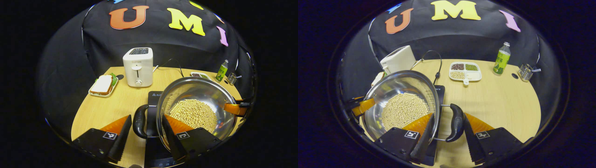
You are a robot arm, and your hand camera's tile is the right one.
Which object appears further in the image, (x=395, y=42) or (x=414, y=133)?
(x=395, y=42)

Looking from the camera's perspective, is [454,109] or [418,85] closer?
[454,109]

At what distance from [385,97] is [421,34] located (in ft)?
1.773

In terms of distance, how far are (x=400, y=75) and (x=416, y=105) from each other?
0.123m

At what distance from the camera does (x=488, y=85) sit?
315mm

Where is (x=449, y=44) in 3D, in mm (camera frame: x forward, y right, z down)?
(497, 15, -353)

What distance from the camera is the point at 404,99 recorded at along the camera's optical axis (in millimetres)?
223

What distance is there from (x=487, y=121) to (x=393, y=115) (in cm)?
31.3

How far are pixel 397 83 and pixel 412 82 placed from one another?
65 mm

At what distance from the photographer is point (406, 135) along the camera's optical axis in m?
0.058

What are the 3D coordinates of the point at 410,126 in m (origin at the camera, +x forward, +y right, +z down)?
(0.085, -0.055, 0.069)

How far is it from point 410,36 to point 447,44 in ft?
1.043

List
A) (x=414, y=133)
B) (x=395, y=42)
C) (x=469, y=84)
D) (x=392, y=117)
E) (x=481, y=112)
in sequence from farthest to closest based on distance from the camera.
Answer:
1. (x=395, y=42)
2. (x=469, y=84)
3. (x=481, y=112)
4. (x=392, y=117)
5. (x=414, y=133)

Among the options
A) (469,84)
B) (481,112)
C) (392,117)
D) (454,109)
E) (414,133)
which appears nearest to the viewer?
(414,133)

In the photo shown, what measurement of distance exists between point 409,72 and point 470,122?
0.217m

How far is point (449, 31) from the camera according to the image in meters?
0.405

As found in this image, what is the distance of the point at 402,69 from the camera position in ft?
1.144

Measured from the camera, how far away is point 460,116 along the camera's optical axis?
0.398 ft

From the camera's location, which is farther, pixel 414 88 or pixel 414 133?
pixel 414 88

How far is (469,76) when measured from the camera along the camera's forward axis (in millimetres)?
344

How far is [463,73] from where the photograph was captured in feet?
1.187

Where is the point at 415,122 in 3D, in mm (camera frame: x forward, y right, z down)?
(101, -53, 68)

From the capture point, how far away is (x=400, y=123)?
0.161 meters
